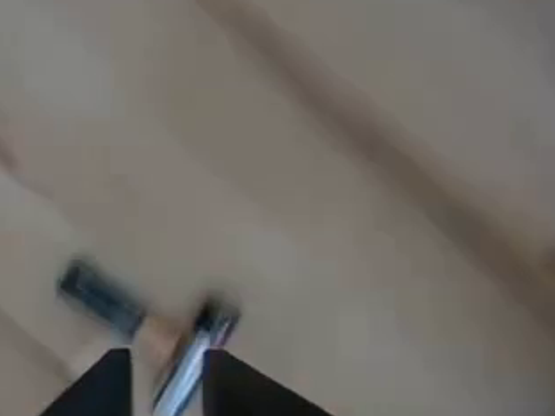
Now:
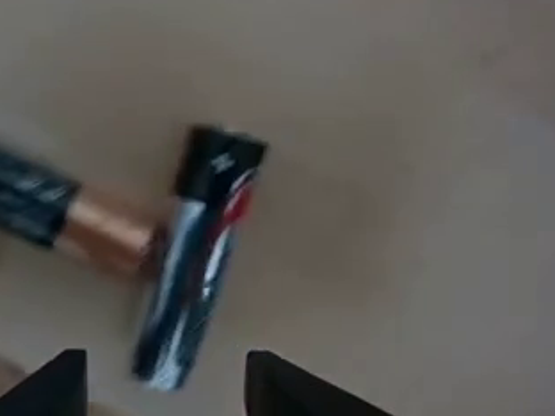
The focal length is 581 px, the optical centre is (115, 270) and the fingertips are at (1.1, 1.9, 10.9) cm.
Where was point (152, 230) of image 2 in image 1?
[177, 340]
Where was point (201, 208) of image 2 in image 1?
[204, 338]
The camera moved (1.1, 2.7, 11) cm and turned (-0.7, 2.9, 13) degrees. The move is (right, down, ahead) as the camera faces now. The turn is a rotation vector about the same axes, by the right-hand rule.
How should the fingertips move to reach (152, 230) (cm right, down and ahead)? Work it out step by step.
Same point in image 1: (177, 340)
Lens distortion: small
Corrected for the turn = (177, 340) rotated by (0.7, -2.9, -13) degrees = (161, 320)
Parallax in y = 320 - 230 = 90 px
Pixels from centre = 320 - 270 = 50 px
Depth = (focal length * move down - pixels from centre * move ahead) / parallax = (581 * 2.7 - 50 * 11) / 90 = (1568.7 - 550) / 90 = 1018.7 / 90 = 11.3 cm
Right of the camera = (x - centre x) * depth / focal length = (152 - 115) * 11.3 / 581 = 0.7 cm
Down from the camera = (y - centre y) * depth / focal length = (230 - 270) * 11.3 / 581 = -0.8 cm
Offset = (right, down, depth) - fingertips = (0.7, -0.8, 11.3) - (1.1, 1.9, 10.9) = (-0.4, -2.7, 0.4) cm
If I closed now, would that point be between the fingertips? no
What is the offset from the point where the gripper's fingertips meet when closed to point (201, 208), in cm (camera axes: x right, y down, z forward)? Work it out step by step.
Same point in image 1: (204, 338)
Lens distortion: small
Corrected for the turn = (204, 338) rotated by (0.7, -2.9, -13) degrees = (186, 312)
Parallax in y = 312 - 208 = 104 px
Pixels from centre = 312 - 270 = 42 px
Depth = (focal length * move down - pixels from centre * move ahead) / parallax = (581 * 2.7 - 42 * 11) / 104 = (1568.7 - 462) / 104 = 1106.7 / 104 = 10.6 cm
Right of the camera = (x - centre x) * depth / focal length = (201 - 115) * 10.6 / 581 = 1.6 cm
Down from the camera = (y - centre y) * depth / focal length = (208 - 270) * 10.6 / 581 = -1.1 cm
Offset = (right, down, depth) - fingertips = (1.6, -1.1, 10.6) - (1.1, 1.9, 10.9) = (0.5, -3.0, -0.3) cm
If I closed now, would that point be between the fingertips? no
